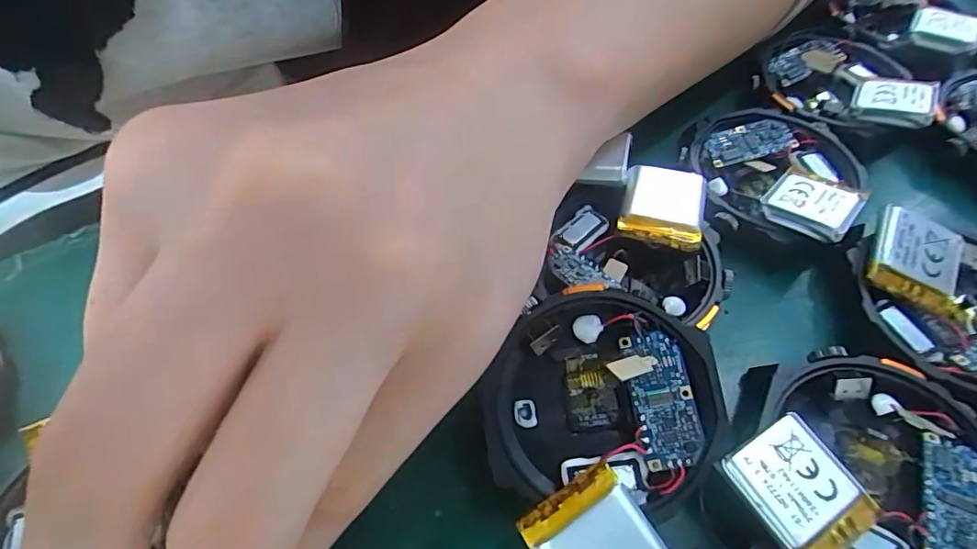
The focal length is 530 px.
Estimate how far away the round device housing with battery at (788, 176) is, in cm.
15.3
